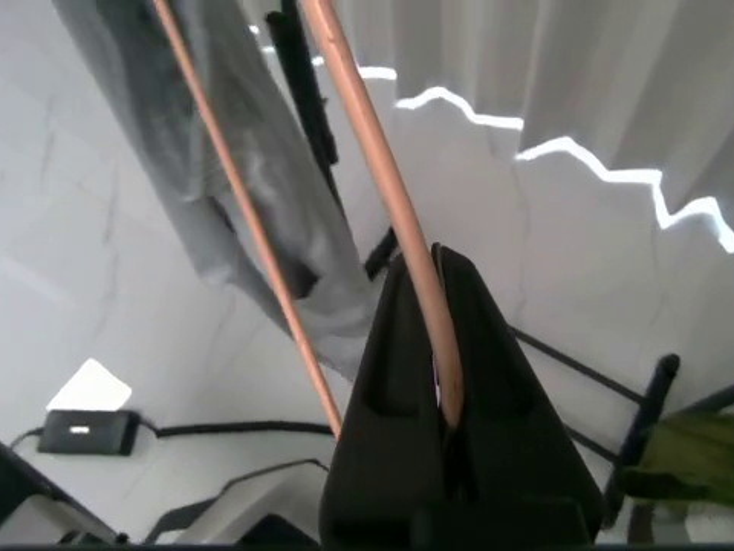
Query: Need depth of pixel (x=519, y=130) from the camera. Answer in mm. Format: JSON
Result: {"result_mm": 1358}
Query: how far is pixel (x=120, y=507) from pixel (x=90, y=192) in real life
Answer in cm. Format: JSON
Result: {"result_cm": 96.4}
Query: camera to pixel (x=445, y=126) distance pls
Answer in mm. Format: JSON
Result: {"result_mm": 1477}
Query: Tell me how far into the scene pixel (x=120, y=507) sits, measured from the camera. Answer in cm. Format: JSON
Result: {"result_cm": 110.4}
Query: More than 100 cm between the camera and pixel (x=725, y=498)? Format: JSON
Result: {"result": false}
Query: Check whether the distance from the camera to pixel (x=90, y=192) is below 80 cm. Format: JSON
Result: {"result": false}
